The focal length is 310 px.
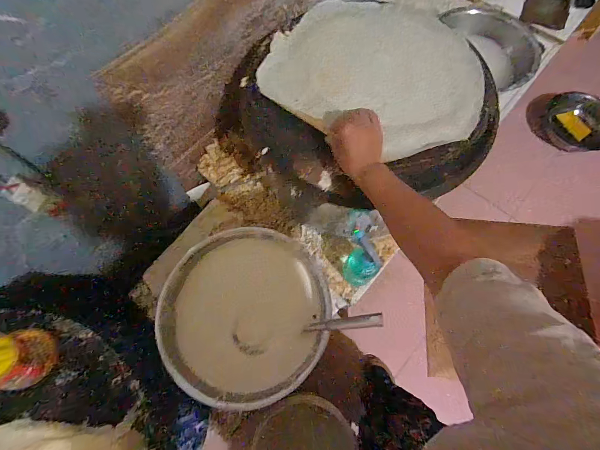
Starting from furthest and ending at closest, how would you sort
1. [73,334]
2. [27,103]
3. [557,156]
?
1. [557,156]
2. [73,334]
3. [27,103]

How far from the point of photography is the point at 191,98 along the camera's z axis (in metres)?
0.784

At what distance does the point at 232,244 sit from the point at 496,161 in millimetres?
1685

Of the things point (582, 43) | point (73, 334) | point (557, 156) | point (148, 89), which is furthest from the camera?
point (582, 43)

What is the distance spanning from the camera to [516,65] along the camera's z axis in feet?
2.909

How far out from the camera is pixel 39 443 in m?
0.518

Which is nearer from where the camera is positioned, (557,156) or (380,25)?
(380,25)

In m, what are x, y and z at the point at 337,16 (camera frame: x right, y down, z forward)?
(0.089, -0.497, 0.732)

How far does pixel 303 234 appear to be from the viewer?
33.81 inches

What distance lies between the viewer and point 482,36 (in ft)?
3.000

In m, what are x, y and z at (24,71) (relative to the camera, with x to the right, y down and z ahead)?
(-0.444, -0.248, 0.495)

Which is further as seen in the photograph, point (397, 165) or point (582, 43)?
point (582, 43)

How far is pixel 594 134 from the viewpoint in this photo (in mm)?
1352

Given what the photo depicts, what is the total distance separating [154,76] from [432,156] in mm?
605

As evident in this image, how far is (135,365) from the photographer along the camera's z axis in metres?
0.606

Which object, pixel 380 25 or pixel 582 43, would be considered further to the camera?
pixel 582 43

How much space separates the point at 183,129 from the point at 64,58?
0.313 meters

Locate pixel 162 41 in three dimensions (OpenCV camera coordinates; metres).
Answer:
(-0.284, -0.379, 0.635)

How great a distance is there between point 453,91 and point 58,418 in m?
0.979

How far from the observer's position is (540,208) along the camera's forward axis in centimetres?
161.5

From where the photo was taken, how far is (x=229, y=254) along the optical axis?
781 millimetres

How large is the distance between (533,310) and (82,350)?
714 mm

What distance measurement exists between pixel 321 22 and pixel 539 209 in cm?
154.9
